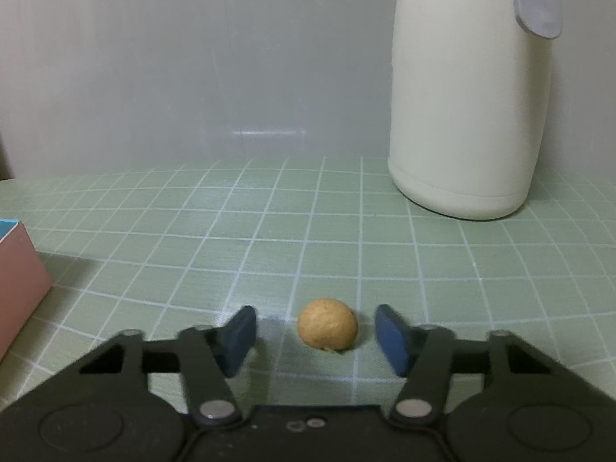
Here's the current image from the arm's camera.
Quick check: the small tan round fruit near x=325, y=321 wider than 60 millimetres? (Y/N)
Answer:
N
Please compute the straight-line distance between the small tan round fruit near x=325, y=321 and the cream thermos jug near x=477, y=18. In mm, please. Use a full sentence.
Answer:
The small tan round fruit near x=325, y=321 and the cream thermos jug near x=477, y=18 are 196 millimetres apart.
